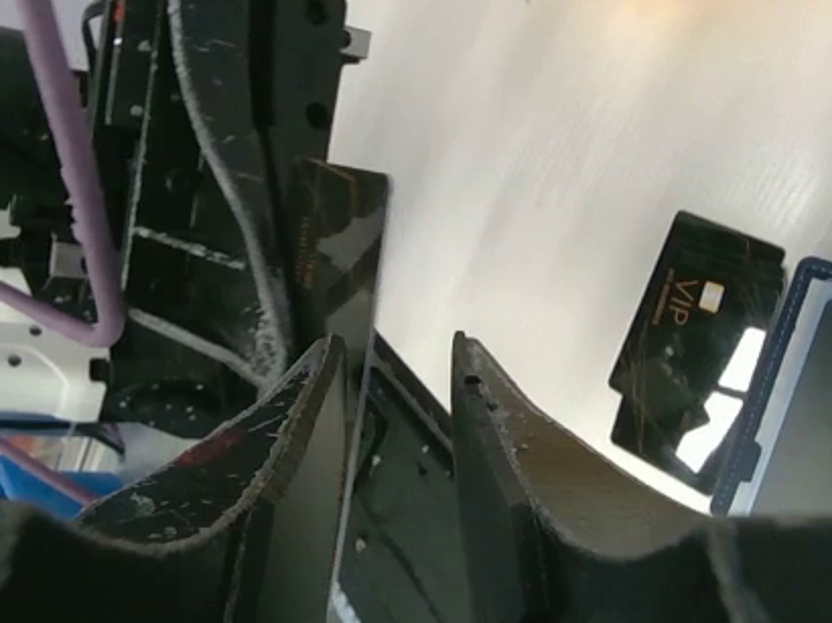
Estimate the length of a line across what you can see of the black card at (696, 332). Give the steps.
Physical size ≈ 10.1 cm
Endpoints: (651, 461), (732, 231)
Apparent size = √((732 - 651)² + (461 - 231)²) = 244 px
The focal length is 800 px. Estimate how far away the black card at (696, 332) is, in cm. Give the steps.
Distance = focal length × physical size / apparent size = 800 × 10.1 / 244 = 33.1 cm
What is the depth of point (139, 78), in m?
0.217
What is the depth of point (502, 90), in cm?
45.0
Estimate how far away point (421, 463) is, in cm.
44.8
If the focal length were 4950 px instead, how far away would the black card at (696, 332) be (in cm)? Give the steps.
Distance = focal length × physical size / apparent size = 4950 × 10.1 / 244 = 204.9 cm
